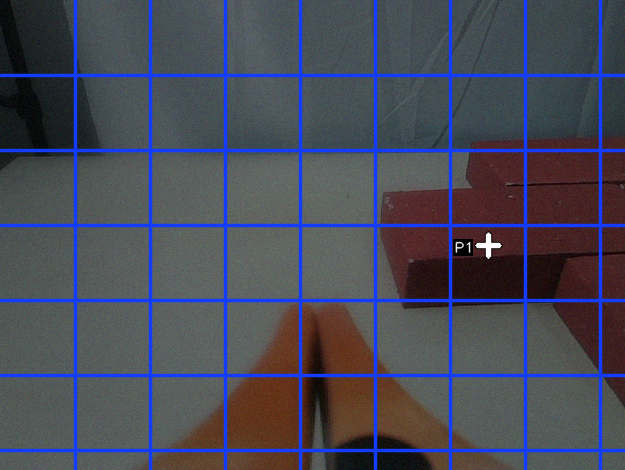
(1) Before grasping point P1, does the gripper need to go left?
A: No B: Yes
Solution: A: No
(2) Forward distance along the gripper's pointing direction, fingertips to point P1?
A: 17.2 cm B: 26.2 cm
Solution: B: 26.2 cm
